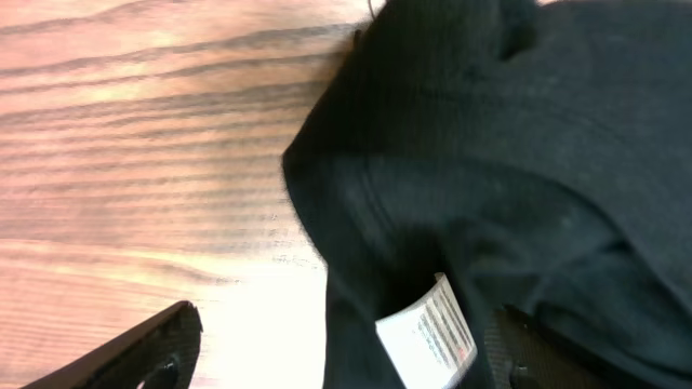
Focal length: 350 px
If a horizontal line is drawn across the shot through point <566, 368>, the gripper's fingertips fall above it.
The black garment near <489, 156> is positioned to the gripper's right.
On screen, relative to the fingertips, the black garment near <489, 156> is higher.
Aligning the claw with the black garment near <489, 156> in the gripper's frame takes 6 cm to the right and 2 cm up.
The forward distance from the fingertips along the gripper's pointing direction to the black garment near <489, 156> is 8 cm.
